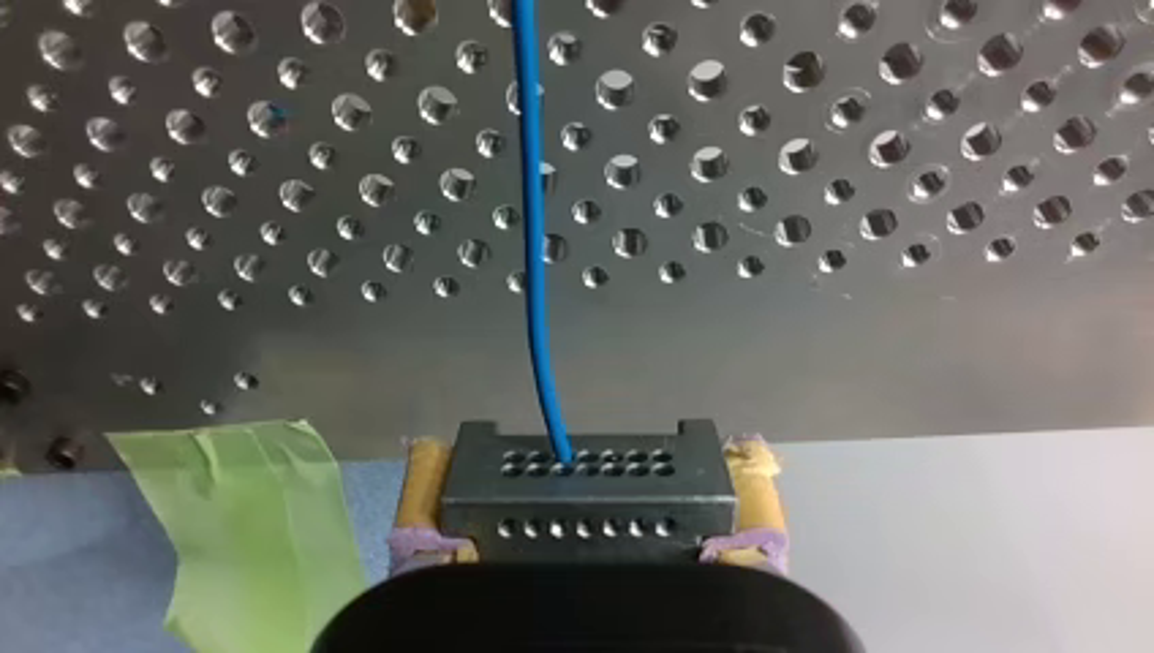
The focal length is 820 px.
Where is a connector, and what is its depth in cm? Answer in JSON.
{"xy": [586, 496], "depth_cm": 10.9}
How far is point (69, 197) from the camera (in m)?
0.203
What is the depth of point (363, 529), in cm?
28.0
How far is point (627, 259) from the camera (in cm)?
20.9
